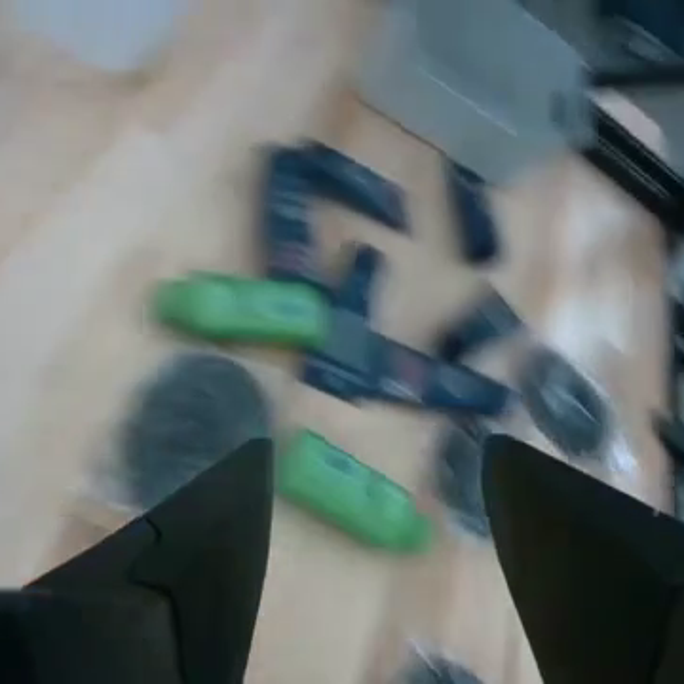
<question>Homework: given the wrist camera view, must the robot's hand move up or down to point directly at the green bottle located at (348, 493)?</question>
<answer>Move the hand down.</answer>
